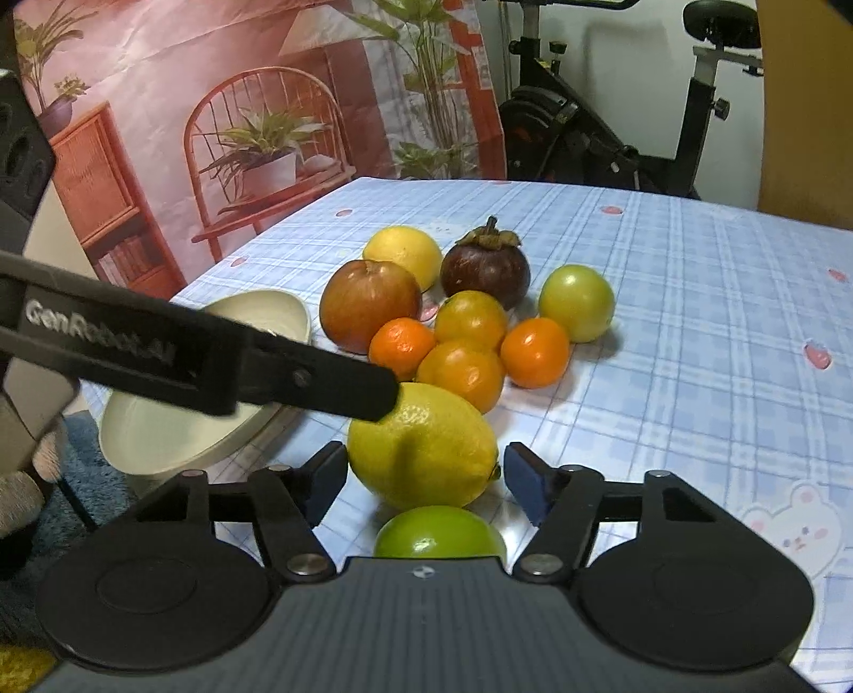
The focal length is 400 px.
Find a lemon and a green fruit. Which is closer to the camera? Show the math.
Lemon: pixel (433, 451), depth ≈ 12.8 cm
Green fruit: pixel (576, 297), depth ≈ 20.7 cm
Depths: 12.8 < 20.7
Answer: lemon
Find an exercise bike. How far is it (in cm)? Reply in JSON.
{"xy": [558, 140], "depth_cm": 104.1}
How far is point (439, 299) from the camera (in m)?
0.301
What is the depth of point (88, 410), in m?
0.304
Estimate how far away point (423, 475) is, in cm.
12.8
